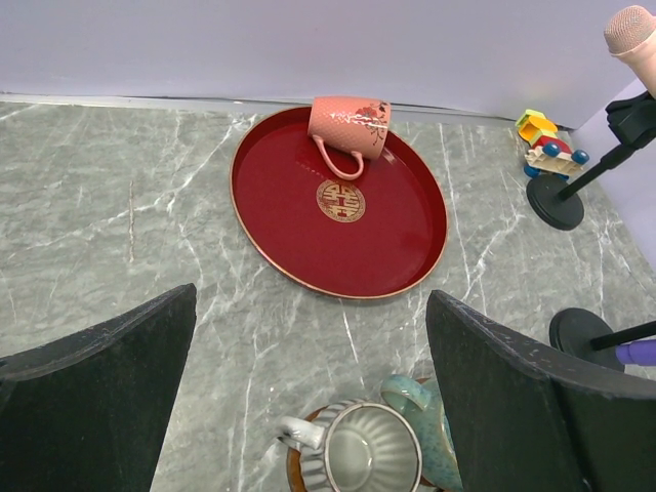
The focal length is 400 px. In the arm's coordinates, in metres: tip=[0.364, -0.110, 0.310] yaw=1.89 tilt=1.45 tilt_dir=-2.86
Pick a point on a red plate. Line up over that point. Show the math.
Red plate: at (365, 238)
Going straight down, the gripper lands at: (227, 418)
Error right in the image ≈ 0.146 m
Error up in the image ≈ 0.230 m
Image right, in the arm's axes = (cos(yaw), sin(yaw)) = (cos(1.89), sin(1.89)) = (-0.314, 0.949)
Image up, in the arm's axes = (-sin(yaw), cos(yaw)) = (-0.949, -0.314)
Move = error right * image right + error up * image up = 0.146 * (-0.314, 0.949) + 0.230 * (-0.949, -0.314) = (-0.264, 0.066) m
Target = tip + move = (0.364, -0.110) + (-0.264, 0.066) = (0.100, -0.044) m
Distance to move = sqrt((-0.264)^2 + 0.066^2) = 0.272 m
Lined up before the move (within 0.02 m)? 0.272 >= 0.02, so no
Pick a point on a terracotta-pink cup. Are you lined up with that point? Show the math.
Terracotta-pink cup: at (346, 123)
Going straight down, the gripper lands at: (227, 418)
Error right in the image ≈ 0.096 m
Error up in the image ≈ 0.358 m
Image right, in the arm's axes = (cos(yaw), sin(yaw)) = (cos(1.89), sin(1.89)) = (-0.314, 0.949)
Image up, in the arm's axes = (-sin(yaw), cos(yaw)) = (-0.949, -0.314)
Move = error right * image right + error up * image up = 0.096 * (-0.314, 0.949) + 0.358 * (-0.949, -0.314) = (-0.370, -0.021) m
Target = tip + move = (0.364, -0.110) + (-0.370, -0.021) = (-0.006, -0.131) m
Distance to move = sqrt((-0.370)^2 + (-0.021)^2) = 0.371 m
Lined up (within 0.02 m)? 0.371 >= 0.02, so no
